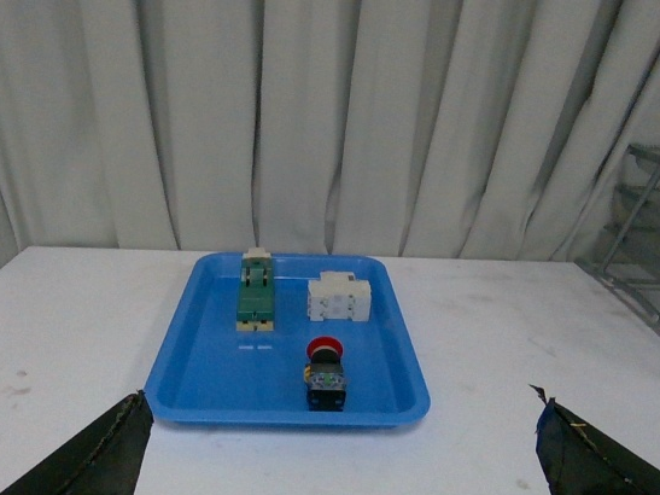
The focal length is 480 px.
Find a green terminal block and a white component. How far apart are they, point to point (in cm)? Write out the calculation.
Green terminal block: at (255, 314), depth ≈ 55.7 cm
White component: at (338, 296), depth ≈ 58.2 cm
Offset across the image ≈ 10.0 cm
Depth offset = 58.2 - 55.7 = 2.5 cm
Total distance = sqrt(offset across the image^2 + depth offset^2) = sqrt(10.0^2 + 2.5^2) = 10.3 cm
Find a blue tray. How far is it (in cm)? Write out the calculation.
Position in the image: (217, 374)
Edges: (165, 337), (409, 342)
Size in pixels = sqrt((409 - 165)^2 + (342 - 337)^2) = 244 px
True size ≈ 25.7 cm
Depth = focal length * true size / size in pixels = 480 * 25.7 / 244 = 50.6 cm
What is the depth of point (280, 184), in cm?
68.2
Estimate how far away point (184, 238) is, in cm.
73.9
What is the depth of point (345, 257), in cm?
68.2
